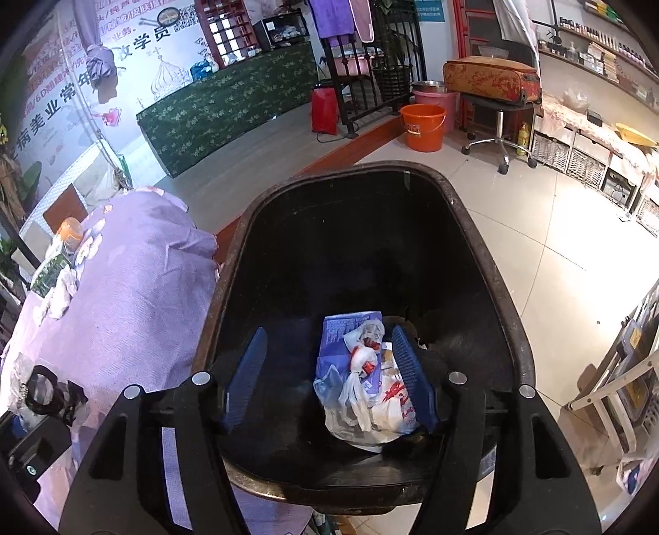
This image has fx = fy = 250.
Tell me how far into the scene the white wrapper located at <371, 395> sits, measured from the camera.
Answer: Somewhere near 29.2 centimetres.
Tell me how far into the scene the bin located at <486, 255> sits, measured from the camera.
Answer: Somewhere near 15.2 centimetres.
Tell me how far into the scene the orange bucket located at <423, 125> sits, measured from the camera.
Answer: Somewhere near 127.2 centimetres.
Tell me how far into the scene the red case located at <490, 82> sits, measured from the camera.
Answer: Somewhere near 81.9 centimetres.
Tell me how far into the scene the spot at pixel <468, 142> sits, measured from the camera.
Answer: Somewhere near 141.4 centimetres.
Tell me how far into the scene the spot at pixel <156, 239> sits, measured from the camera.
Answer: Somewhere near 20.1 centimetres.
